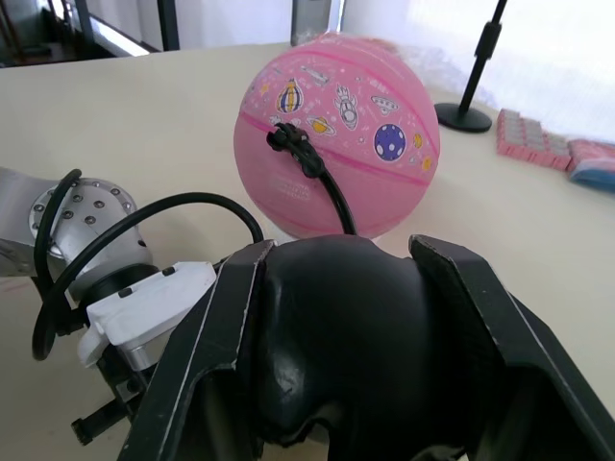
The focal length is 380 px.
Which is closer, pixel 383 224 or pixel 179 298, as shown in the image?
pixel 179 298

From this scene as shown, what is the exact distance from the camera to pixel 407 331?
66 millimetres

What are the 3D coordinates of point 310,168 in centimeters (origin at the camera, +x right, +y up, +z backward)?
(0.1, 3.6, -22.8)

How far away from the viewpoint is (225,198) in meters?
0.21

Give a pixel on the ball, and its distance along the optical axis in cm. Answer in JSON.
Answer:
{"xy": [336, 134], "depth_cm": 25.1}

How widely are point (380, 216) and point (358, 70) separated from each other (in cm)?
10.5

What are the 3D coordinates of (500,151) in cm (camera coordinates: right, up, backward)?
(27.4, 10.9, -53.7)

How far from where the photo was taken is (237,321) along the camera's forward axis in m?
0.06

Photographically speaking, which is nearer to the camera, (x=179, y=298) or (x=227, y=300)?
(x=227, y=300)

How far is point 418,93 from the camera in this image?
0.916 feet

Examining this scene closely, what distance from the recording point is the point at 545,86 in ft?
2.18

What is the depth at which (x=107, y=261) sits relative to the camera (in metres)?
0.20

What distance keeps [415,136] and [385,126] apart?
0.086 feet

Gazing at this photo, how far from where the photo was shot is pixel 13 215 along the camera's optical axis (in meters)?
0.20

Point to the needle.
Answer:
(281, 137)

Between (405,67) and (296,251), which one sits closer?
(296,251)

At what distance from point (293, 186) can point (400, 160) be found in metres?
0.08

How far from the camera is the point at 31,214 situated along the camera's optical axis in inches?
8.21
